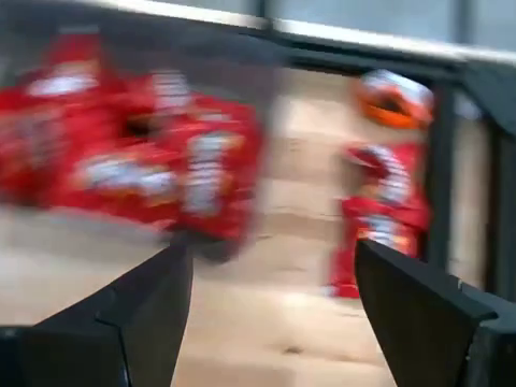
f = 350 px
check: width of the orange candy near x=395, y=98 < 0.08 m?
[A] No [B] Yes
[B]

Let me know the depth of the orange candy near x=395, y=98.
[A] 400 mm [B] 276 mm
[B]

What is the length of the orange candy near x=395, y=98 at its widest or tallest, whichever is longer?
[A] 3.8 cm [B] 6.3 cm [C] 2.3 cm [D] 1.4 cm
[B]

